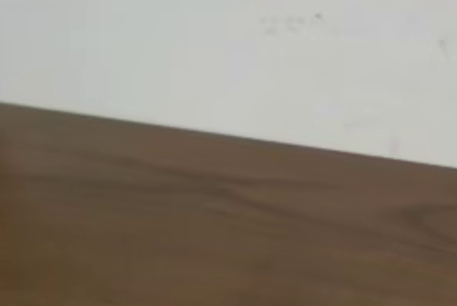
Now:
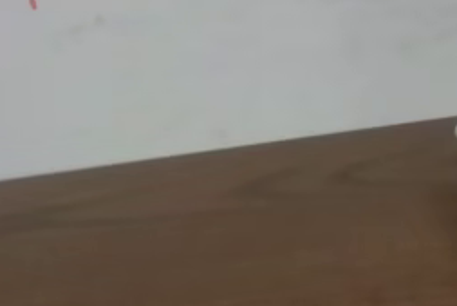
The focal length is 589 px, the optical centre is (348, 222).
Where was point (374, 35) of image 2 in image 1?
out of view
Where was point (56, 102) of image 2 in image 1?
[255, 77]
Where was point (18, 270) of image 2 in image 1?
[197, 240]
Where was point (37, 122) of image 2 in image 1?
[232, 89]
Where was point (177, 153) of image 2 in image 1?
[347, 149]
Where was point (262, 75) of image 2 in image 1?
[450, 105]
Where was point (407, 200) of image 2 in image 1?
out of view
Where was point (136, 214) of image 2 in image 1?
[303, 211]
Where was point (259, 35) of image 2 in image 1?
out of view
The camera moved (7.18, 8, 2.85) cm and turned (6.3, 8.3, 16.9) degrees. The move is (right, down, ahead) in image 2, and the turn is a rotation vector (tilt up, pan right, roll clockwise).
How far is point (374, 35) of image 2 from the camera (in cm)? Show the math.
Same point in image 1: out of view, so can't triangulate
Depth by eye ≈ 57.0 cm
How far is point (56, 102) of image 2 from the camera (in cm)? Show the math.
Same point in image 1: (255, 77)
Lens distortion: small
With the camera's turn undone = (255, 77) rotated by (-6.3, -8.3, -16.9) degrees = (139, 185)
Shift in x = 139 - 56 = 83 px
Pixels from centre = 139 - 348 = -209 px
Depth = (focal length × move right - pixels from centre × move ahead) / shift = (589 × 7.18 - (-209) × 2.85) / 83 = (4229.02 - (-595.65)) / 83 = 4824.67 / 83 = 58.1 cm
